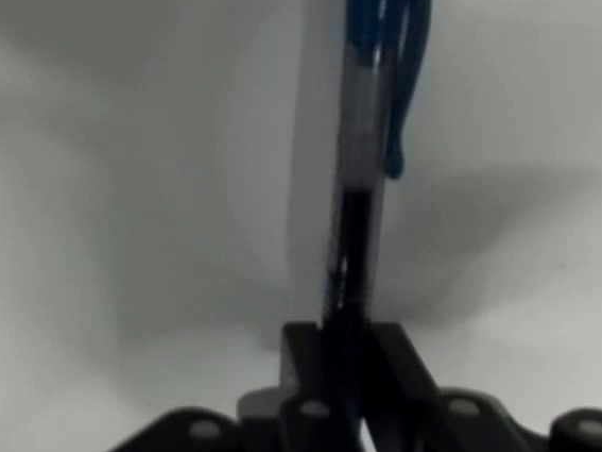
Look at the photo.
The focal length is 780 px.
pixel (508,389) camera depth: 18.2 cm
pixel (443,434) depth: 12.2 cm
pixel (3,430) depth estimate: 17.9 cm
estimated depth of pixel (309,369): 14.4 cm
